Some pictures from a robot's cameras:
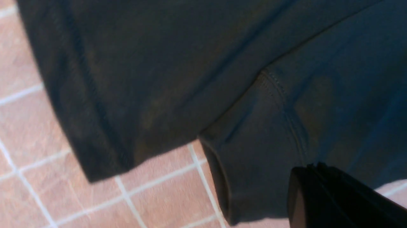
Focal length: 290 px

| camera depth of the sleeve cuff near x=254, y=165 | 18.8 cm |
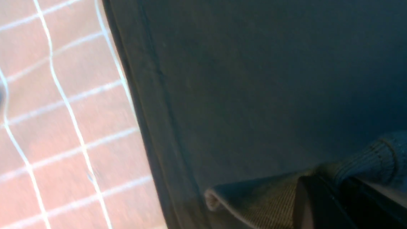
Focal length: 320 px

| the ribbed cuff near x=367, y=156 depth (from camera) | 11.5 cm |
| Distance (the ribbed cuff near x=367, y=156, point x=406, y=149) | 1.7 cm |
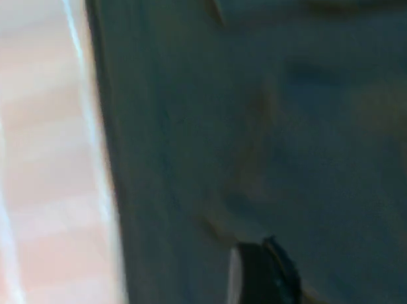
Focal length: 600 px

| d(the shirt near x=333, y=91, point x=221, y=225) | 7.7 cm |
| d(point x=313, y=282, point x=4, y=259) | 13.3 cm |
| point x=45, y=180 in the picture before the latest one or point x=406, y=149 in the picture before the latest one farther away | point x=45, y=180 in the picture before the latest one |
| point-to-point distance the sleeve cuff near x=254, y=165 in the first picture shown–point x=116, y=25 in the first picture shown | 11.9 cm |
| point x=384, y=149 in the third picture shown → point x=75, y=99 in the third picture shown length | 13.6 cm |
